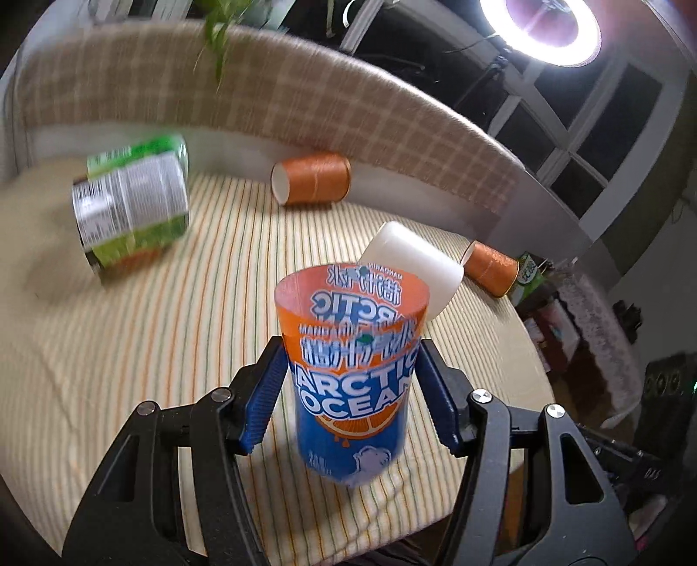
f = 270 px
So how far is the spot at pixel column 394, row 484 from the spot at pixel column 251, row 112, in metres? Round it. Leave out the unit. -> 0.41
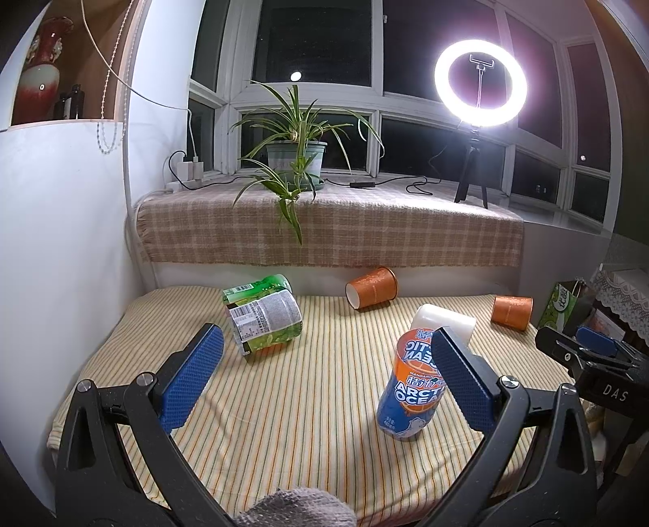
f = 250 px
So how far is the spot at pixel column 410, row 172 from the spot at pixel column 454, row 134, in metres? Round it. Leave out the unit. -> 0.35
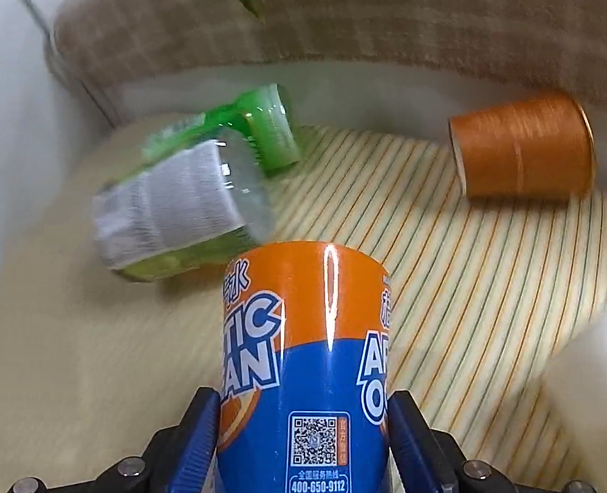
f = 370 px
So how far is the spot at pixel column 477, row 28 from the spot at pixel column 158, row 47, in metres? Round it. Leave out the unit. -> 0.29
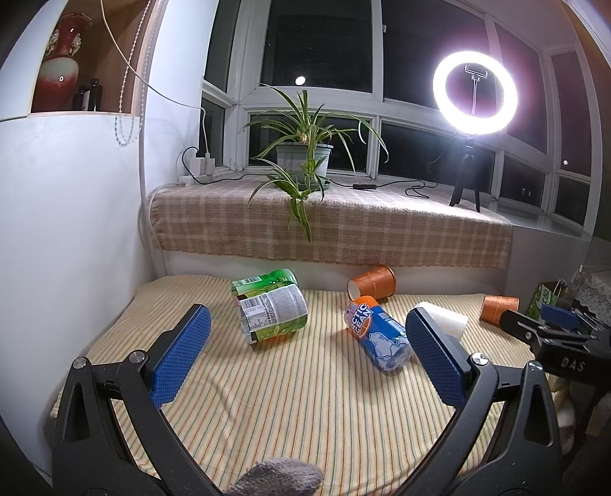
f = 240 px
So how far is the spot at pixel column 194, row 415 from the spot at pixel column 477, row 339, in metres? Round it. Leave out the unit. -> 0.49
